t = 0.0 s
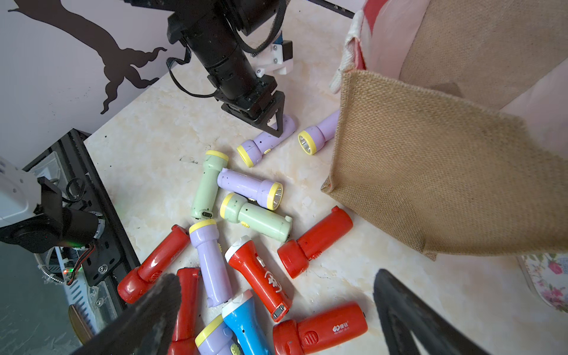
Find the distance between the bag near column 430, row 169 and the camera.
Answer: 189 millimeters
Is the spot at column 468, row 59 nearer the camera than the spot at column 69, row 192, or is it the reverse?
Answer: the spot at column 468, row 59
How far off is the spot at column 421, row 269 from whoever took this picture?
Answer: 292 millimeters
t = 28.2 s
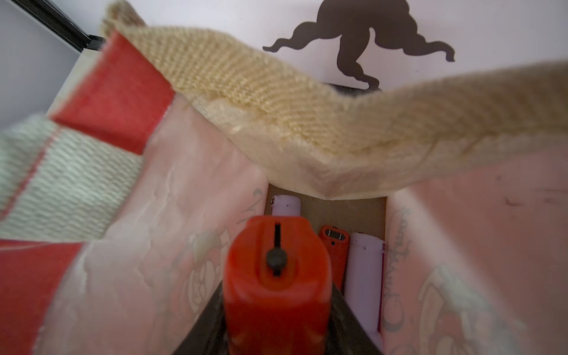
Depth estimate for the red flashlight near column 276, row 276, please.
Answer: 59 millimeters
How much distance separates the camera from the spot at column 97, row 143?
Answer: 71 millimeters
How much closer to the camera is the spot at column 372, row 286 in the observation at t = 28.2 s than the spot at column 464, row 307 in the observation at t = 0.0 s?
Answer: 57 millimeters
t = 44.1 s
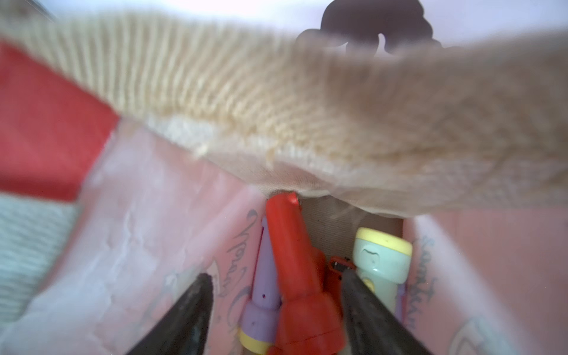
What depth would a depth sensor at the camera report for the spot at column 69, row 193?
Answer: 62 millimeters
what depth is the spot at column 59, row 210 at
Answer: 61 millimeters
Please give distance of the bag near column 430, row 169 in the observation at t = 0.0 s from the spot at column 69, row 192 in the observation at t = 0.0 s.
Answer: 638 millimeters
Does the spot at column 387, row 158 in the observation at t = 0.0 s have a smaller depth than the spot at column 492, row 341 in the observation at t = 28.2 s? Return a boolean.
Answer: false
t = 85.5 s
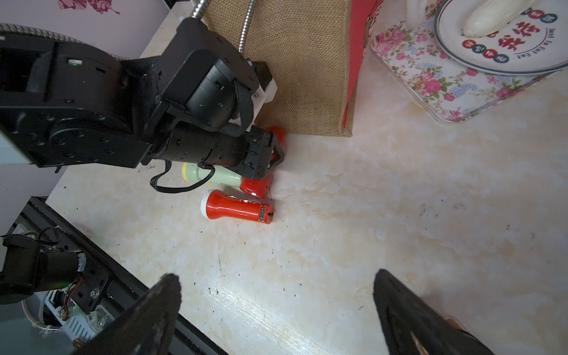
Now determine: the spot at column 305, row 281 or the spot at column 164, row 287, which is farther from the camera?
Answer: the spot at column 305, row 281
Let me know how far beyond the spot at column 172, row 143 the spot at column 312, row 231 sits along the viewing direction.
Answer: 118 millimeters
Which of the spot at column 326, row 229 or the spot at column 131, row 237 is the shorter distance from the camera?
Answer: the spot at column 326, row 229
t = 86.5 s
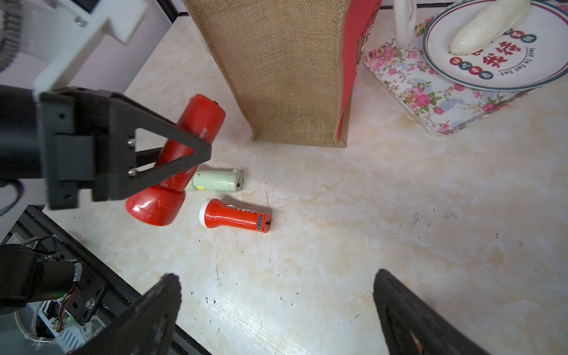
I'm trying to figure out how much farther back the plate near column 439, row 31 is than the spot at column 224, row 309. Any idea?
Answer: 65 millimeters
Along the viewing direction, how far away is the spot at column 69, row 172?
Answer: 123 millimeters
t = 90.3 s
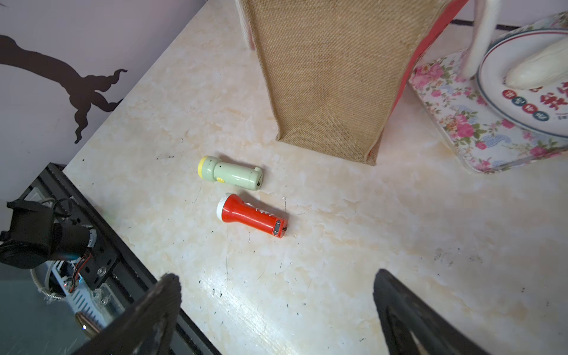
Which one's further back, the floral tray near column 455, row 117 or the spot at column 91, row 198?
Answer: the spot at column 91, row 198
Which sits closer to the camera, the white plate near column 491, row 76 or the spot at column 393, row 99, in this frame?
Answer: the spot at column 393, row 99
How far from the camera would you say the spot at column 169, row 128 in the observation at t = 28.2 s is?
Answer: 91 millimeters
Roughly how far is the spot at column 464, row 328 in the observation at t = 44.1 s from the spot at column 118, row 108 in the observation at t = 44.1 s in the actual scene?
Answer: 208 millimeters
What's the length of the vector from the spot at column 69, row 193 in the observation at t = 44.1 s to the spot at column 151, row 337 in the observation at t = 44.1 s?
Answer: 48 millimeters
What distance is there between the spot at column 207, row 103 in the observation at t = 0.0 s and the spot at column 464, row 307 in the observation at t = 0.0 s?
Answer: 578 millimeters
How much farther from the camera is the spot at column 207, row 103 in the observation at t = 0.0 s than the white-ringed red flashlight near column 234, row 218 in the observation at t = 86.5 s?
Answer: 164 millimeters
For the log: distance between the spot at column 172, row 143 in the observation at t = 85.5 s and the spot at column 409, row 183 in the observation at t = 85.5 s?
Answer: 319 millimeters
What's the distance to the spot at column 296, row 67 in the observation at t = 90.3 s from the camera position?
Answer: 253 millimeters
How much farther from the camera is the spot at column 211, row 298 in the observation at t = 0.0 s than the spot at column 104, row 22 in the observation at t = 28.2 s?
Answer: 233 millimeters
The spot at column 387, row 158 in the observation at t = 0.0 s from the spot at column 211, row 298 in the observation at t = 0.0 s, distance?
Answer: 297 millimeters
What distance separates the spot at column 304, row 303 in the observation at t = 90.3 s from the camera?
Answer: 296 millimeters
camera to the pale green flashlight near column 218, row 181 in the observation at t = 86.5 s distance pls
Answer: 361 millimeters
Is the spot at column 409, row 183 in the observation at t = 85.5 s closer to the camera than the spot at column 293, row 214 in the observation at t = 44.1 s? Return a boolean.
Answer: false
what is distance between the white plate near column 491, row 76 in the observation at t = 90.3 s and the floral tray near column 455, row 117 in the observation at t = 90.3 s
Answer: 88 millimeters
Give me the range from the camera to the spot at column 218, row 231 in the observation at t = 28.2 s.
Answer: 180 millimeters
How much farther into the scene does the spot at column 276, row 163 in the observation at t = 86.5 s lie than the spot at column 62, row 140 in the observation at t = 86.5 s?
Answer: 268 millimeters
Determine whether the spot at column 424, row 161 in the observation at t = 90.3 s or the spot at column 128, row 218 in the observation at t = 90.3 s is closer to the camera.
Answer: the spot at column 424, row 161 in the observation at t = 90.3 s
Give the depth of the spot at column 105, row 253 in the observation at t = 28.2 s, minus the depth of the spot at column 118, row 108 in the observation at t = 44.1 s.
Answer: 30 millimeters
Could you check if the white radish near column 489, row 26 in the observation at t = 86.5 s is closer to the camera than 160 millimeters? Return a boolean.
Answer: false
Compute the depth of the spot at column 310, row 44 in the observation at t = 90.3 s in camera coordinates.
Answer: 224 millimeters
